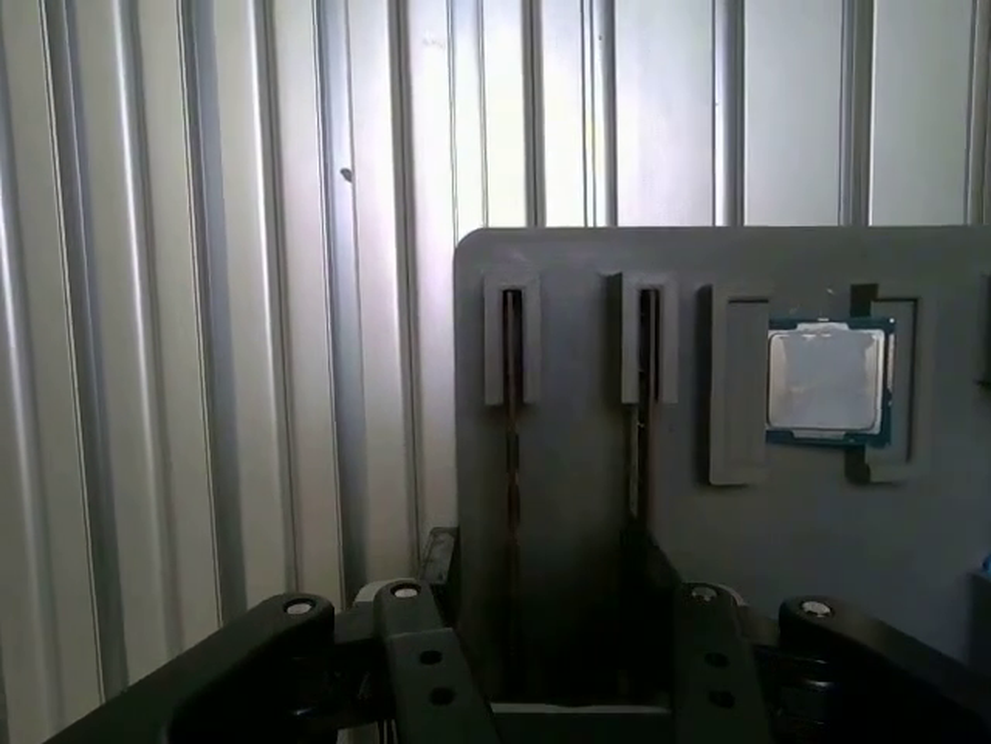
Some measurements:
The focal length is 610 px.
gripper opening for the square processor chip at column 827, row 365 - 3.3 centimeters
